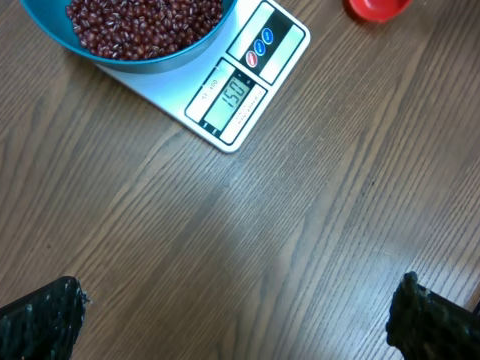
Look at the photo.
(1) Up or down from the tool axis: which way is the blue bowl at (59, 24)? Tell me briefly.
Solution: Shift up.
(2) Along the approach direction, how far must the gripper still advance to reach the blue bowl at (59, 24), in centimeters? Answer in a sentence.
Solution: Moving straight along its axis, the tool tip reaches the level of the blue bowl at (59, 24) after 21.2cm.
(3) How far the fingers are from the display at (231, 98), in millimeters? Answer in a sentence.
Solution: Right now, the display at (231, 98) is 246mm from the gripper tips.
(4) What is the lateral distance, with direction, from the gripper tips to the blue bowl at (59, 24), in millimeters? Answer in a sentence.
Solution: To be in line with the blue bowl at (59, 24), the fingertips should slide 144mm to the left.
